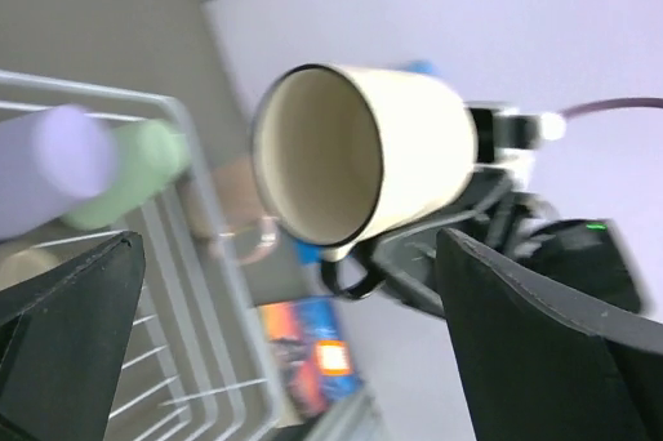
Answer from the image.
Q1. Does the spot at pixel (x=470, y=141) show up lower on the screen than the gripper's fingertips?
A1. no

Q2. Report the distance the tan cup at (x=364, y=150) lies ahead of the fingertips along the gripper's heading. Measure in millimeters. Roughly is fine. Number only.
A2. 105

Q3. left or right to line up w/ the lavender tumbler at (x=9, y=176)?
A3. left

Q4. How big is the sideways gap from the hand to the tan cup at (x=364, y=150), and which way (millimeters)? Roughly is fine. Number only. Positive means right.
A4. 41

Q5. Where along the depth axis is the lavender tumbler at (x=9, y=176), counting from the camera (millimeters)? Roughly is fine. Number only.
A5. 293

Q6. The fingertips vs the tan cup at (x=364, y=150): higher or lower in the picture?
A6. lower

